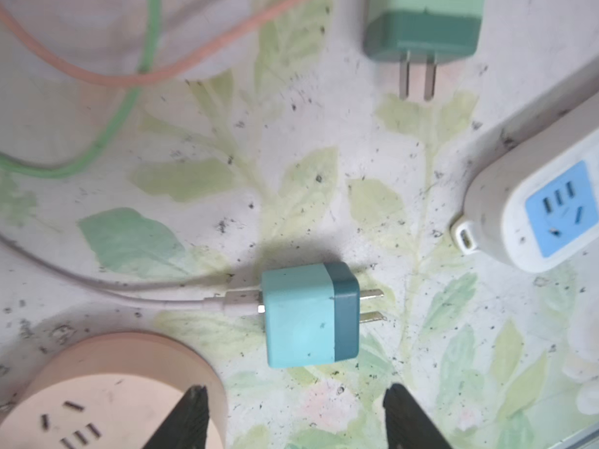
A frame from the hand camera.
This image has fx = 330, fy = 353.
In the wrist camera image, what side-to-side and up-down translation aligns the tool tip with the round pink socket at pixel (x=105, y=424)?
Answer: Left 8.3 centimetres, down 5.2 centimetres
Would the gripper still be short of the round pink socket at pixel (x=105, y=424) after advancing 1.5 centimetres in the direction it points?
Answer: Yes
